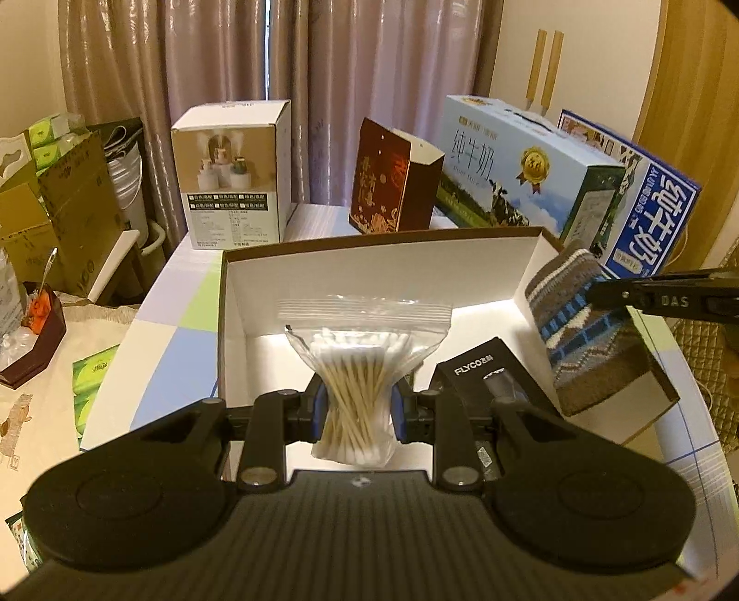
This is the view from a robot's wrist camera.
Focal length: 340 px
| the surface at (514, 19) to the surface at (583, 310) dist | 43.1 in |
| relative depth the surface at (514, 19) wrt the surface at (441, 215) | 7.5 in |
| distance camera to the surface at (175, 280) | 16.0 in |
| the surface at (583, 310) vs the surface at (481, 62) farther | The surface at (481, 62) |
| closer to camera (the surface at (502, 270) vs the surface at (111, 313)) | The surface at (502, 270) |
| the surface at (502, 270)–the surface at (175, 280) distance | 16.2 in |
